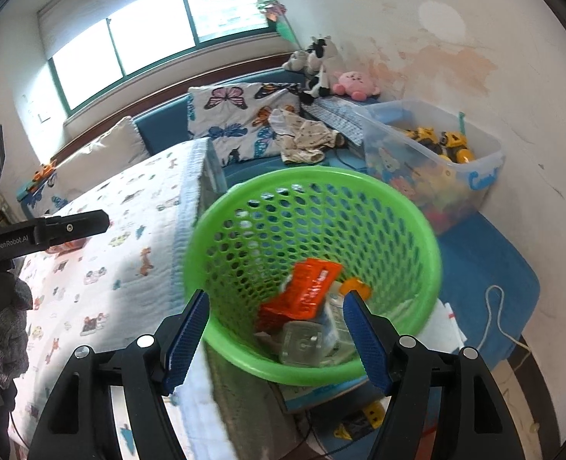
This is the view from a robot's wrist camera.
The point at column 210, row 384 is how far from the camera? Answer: 0.152 metres.
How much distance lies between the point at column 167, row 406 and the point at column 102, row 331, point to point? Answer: 0.132 metres.
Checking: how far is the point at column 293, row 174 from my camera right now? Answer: 0.325 metres.
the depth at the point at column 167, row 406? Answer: 0.140 metres.
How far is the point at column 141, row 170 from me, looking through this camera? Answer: 0.510 metres.
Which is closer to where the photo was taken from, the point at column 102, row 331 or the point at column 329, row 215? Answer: The point at column 102, row 331.
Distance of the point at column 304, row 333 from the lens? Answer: 0.253 metres.
